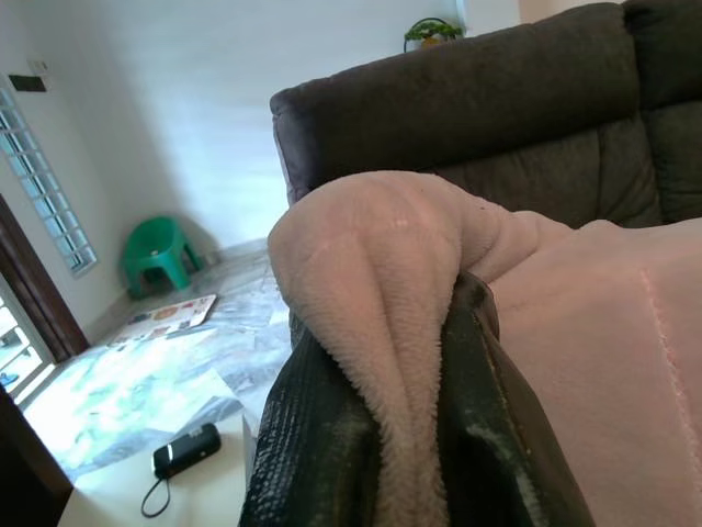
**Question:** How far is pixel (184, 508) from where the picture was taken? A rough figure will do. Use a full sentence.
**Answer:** The estimated depth of pixel (184, 508) from the camera is 30 in.

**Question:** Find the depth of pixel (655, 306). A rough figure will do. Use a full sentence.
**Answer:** Relative to the camera, pixel (655, 306) sits at a depth of 3 in.

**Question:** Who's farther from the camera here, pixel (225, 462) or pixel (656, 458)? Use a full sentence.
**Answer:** Comparing pixel (225, 462) with pixel (656, 458), the object at greater depth is pixel (225, 462).

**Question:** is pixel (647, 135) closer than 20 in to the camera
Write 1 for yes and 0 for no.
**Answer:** 0

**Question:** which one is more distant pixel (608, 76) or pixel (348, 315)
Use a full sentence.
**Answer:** Of pixel (608, 76) and pixel (348, 315), the more distant from the viewpoint is pixel (608, 76).

